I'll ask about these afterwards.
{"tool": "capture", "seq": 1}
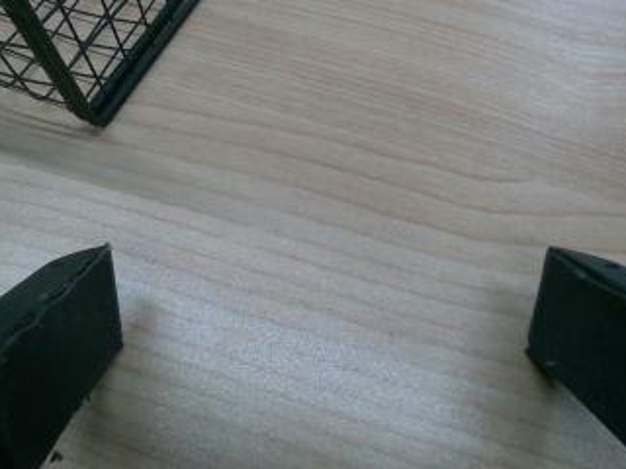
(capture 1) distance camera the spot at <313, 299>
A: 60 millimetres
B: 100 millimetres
B
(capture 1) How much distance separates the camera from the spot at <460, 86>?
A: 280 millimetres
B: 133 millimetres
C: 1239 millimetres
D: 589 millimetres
B
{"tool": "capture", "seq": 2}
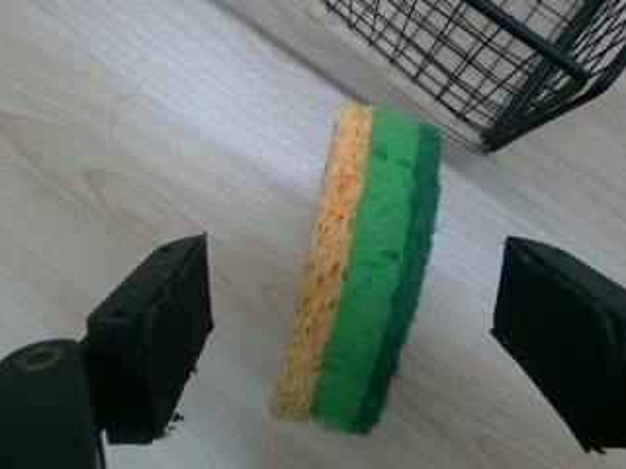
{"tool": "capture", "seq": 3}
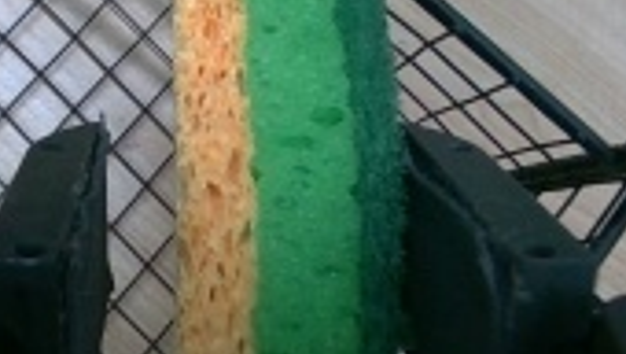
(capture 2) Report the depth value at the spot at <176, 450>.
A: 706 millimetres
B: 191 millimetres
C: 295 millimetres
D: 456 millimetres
B
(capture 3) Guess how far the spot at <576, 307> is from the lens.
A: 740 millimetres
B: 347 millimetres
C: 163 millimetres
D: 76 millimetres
D
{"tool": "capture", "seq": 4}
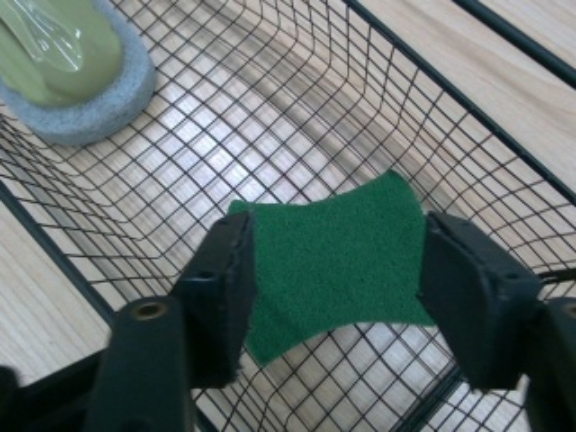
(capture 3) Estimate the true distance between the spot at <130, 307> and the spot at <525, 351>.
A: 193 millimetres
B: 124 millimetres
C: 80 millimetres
B
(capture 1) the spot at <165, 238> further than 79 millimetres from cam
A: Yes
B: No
A
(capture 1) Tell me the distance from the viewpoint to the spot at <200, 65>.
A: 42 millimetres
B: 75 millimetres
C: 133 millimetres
C
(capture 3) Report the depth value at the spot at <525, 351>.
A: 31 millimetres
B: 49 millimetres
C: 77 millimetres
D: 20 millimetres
C
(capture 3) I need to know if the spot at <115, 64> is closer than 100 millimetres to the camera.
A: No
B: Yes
A
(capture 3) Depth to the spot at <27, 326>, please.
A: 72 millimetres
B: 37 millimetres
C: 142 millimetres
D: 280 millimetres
A
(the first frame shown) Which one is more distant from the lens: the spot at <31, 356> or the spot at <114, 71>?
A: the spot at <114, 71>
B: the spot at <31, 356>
A
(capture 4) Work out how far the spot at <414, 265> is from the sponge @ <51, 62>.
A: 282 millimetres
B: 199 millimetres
B
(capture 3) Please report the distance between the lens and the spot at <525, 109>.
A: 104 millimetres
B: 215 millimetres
B
